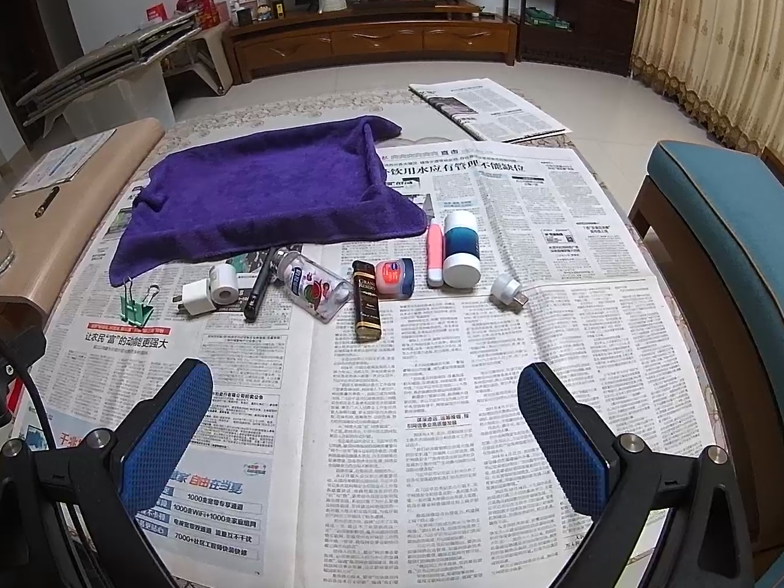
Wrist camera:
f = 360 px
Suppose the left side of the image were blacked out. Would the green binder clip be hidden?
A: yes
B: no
A
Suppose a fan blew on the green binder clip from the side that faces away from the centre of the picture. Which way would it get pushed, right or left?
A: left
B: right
B
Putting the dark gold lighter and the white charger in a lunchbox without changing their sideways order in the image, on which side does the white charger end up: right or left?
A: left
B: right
A
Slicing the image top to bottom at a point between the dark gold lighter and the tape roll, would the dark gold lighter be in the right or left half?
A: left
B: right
B
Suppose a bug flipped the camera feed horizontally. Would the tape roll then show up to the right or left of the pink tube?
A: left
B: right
B
